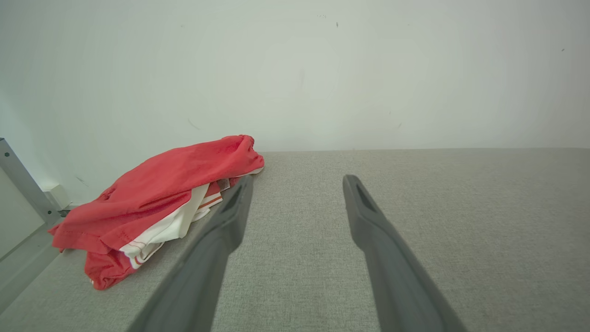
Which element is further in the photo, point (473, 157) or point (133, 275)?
point (473, 157)

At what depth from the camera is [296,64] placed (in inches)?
21.70

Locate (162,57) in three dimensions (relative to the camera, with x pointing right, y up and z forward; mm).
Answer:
(-334, 299, 552)

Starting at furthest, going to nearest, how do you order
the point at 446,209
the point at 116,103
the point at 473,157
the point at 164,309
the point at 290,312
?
the point at 116,103 > the point at 473,157 > the point at 446,209 > the point at 290,312 > the point at 164,309

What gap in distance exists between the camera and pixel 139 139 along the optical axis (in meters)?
0.667

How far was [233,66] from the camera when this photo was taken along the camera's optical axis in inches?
21.95

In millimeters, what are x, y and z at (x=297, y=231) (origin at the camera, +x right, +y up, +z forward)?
(4, -70, 284)

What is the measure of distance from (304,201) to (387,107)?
0.416 meters

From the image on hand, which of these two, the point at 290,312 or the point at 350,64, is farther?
the point at 350,64

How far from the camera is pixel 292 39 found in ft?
1.723

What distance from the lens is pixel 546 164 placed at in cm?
40.0

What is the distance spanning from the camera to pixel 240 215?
8.9 cm

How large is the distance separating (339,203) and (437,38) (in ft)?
1.607

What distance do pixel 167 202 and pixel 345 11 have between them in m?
0.534

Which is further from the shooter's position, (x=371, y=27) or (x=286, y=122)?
(x=286, y=122)

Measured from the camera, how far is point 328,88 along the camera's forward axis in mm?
575

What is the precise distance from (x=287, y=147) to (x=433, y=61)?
43.0 centimetres

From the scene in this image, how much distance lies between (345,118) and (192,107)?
419mm

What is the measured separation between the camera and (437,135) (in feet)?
2.055

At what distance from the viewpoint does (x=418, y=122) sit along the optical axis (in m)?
0.611

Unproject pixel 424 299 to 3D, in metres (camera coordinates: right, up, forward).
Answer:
(0.035, -0.033, 0.059)

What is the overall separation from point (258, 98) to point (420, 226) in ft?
1.594

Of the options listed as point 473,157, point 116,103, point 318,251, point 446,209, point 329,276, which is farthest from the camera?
point 116,103
